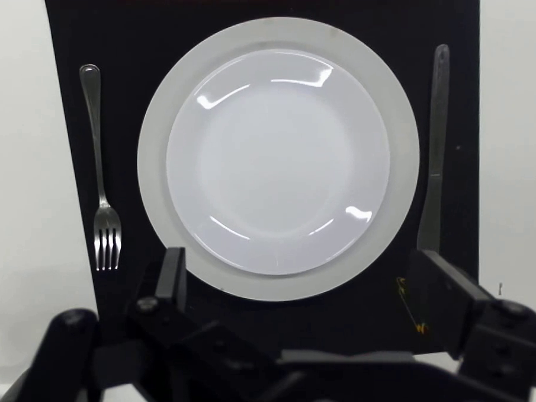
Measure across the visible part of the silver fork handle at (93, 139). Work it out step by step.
Real size ≈ 11.2 cm
Edges: (89, 64), (97, 190)
Size in the image = √((97 - 89)² + (190 - 64)²) = 126 px
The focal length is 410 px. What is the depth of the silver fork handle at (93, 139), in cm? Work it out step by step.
Distance = focal length · real size / size in the image = 410 · 11.2 / 126 = 36.4 cm
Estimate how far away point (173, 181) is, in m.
0.36
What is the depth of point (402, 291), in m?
0.39
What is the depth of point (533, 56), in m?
0.35
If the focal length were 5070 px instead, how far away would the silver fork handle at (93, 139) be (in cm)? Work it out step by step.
Distance = focal length · real size / size in the image = 5070 · 11.2 / 126 = 450.7 cm
